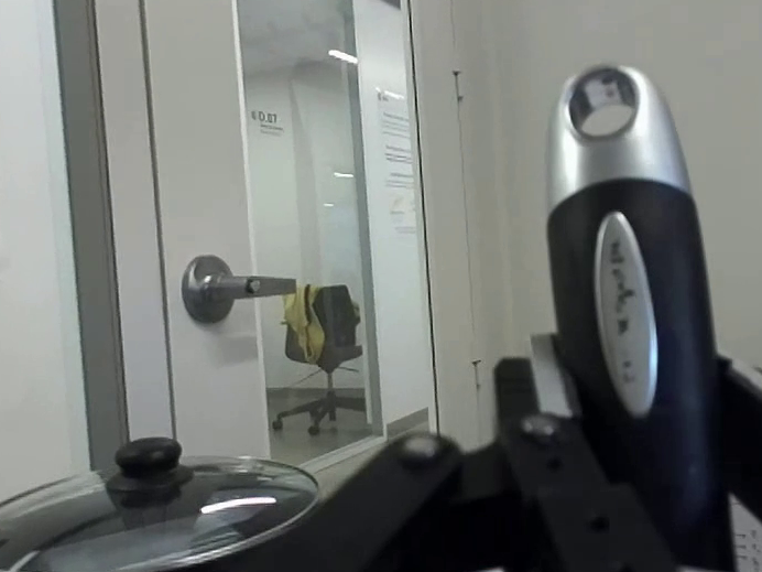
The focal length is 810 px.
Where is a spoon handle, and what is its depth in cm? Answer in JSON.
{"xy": [631, 309], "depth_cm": 14.1}
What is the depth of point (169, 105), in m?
1.107
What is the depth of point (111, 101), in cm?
103.3
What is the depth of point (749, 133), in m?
1.745
